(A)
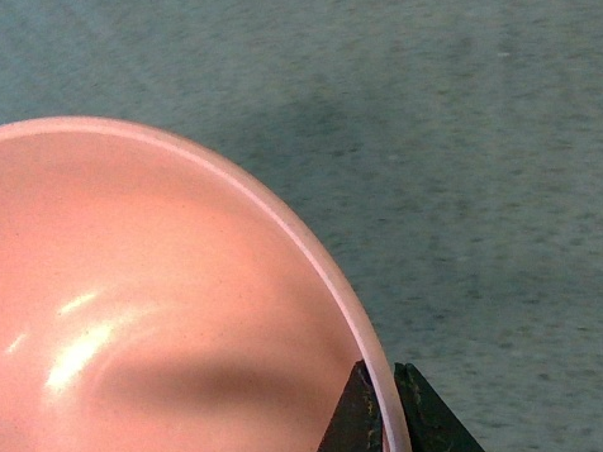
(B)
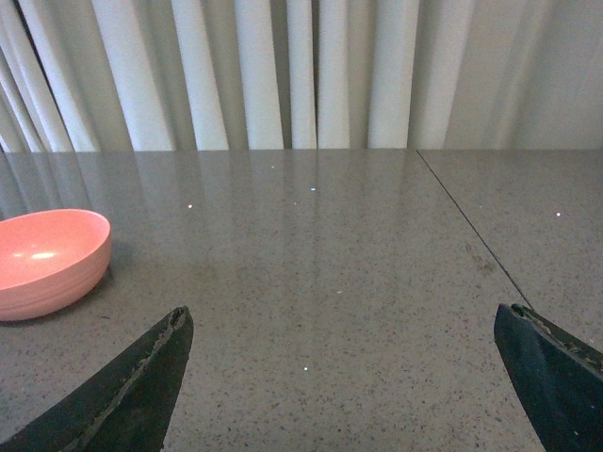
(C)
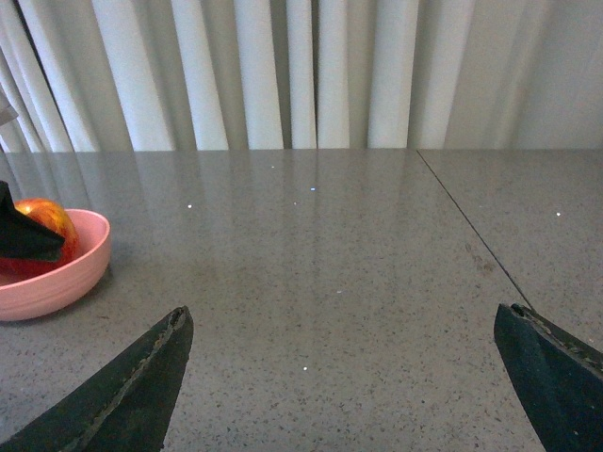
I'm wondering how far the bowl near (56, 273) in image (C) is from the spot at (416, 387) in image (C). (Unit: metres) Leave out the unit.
0.285
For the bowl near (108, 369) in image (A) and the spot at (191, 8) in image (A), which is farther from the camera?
spot at (191, 8) in image (A)
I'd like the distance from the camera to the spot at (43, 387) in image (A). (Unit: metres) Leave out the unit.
0.144
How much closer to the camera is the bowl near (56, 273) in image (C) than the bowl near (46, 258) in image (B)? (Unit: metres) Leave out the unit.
0.092
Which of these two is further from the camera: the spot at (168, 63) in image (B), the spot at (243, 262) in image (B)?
spot at (168, 63) in image (B)
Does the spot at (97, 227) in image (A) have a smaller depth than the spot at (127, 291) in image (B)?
Yes
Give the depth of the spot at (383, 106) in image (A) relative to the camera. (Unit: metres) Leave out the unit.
0.271
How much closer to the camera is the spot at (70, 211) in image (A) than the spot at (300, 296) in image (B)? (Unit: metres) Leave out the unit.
0.219
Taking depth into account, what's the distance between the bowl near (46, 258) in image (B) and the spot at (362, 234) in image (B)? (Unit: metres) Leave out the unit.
0.340
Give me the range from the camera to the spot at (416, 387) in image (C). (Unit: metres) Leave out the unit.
0.261
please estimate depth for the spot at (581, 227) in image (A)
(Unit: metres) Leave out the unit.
0.214
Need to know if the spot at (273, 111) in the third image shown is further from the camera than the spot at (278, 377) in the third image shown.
Yes
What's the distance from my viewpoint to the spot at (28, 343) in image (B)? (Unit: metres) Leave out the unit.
0.303
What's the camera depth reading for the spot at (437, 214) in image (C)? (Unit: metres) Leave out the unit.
0.483
